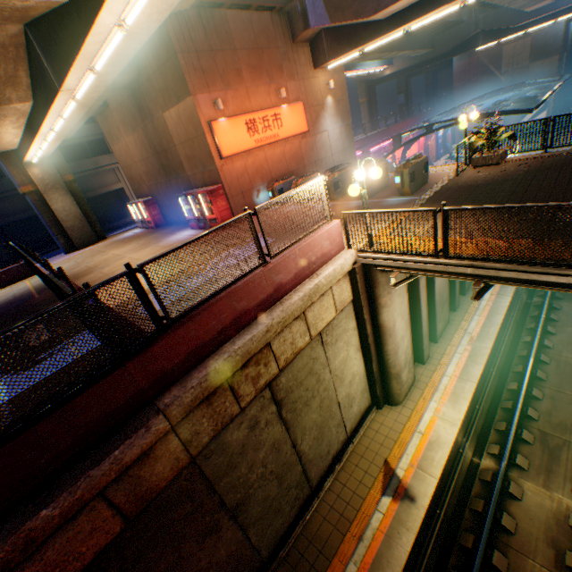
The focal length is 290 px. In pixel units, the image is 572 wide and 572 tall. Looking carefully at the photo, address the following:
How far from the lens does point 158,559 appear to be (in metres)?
5.13

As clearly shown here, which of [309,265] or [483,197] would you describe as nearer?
[309,265]

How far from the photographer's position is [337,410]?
8.90 meters

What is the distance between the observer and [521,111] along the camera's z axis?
19906 millimetres

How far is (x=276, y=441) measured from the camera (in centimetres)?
701

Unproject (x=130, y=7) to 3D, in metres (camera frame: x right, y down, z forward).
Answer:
(-2.97, -5.32, 5.47)

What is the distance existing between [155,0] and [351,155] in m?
17.8

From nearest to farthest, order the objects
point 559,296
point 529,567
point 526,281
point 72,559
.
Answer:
point 72,559, point 526,281, point 529,567, point 559,296

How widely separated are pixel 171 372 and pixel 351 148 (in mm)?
21006

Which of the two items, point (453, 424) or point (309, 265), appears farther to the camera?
point (453, 424)

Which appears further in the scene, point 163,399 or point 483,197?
point 483,197

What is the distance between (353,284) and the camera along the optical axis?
8234 mm

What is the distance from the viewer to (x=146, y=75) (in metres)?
13.8

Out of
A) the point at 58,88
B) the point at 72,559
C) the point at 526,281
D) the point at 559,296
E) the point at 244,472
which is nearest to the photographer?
the point at 72,559

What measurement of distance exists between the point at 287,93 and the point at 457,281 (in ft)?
44.4

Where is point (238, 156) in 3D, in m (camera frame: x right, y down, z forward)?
(-2.41, -6.51, 14.41)

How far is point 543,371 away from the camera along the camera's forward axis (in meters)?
11.4

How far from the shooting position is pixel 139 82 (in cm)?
1438

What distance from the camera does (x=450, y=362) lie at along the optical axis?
1148 cm

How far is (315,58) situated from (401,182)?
37.6ft

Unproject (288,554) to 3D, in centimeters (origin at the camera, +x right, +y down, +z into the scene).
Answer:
(6, 713, 760)

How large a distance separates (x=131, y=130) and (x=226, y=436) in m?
18.9

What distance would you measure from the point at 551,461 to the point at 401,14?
18.8 metres
